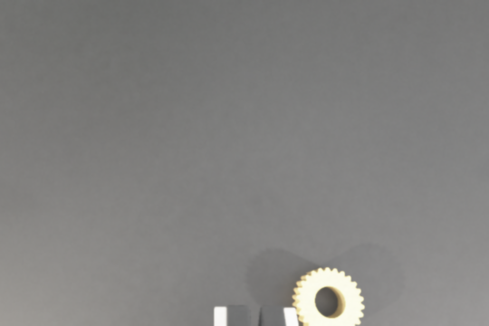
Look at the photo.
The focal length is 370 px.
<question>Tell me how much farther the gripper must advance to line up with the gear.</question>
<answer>34 mm.</answer>
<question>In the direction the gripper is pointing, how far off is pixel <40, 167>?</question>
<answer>93 mm.</answer>
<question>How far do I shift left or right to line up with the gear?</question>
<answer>41 mm right.</answer>
